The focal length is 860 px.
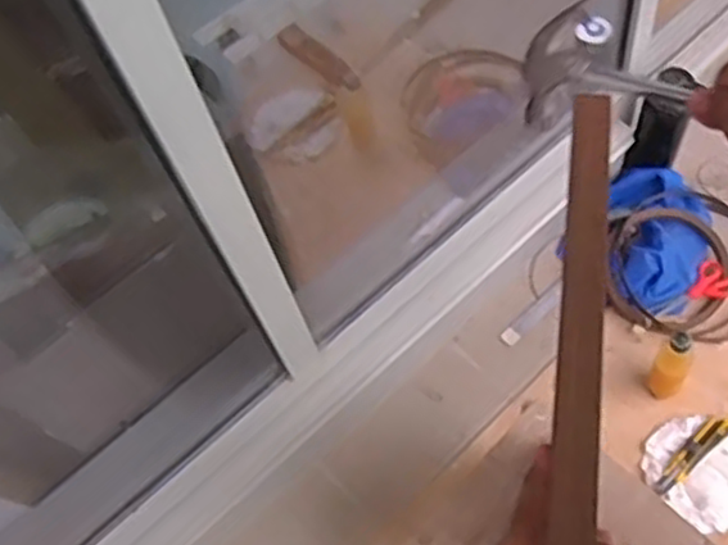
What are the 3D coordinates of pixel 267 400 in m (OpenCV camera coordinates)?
(-0.133, 0.180, 1.221)

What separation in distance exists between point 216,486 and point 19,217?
0.512 meters

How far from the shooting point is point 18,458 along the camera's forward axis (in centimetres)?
114.1

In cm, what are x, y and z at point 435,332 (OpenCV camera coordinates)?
(11.7, 9.7, 138.0)

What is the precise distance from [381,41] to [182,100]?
106.6 cm

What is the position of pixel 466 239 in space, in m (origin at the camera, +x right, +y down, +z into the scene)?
(0.151, -0.049, 1.245)

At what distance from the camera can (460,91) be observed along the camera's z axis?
1.599m

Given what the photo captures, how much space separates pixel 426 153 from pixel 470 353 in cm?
41.9

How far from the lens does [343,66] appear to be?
1724 mm

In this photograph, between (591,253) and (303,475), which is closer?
(591,253)

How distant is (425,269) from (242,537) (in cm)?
46.7

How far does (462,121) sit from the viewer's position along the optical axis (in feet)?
5.221

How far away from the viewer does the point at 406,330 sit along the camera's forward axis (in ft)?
4.053

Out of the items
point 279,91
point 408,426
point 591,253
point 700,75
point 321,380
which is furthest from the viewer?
point 279,91

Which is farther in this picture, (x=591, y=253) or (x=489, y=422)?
(x=489, y=422)

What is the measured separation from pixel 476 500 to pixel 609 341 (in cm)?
47.5

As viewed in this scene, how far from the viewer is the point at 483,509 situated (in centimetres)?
99.5

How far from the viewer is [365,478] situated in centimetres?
131.6

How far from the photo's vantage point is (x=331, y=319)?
1.510m

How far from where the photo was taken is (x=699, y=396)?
1.306 m

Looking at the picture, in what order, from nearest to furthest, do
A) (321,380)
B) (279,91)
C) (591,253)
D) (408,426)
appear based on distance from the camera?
1. (591,253)
2. (321,380)
3. (408,426)
4. (279,91)

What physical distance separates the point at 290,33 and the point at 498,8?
437mm

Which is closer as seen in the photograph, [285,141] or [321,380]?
[321,380]
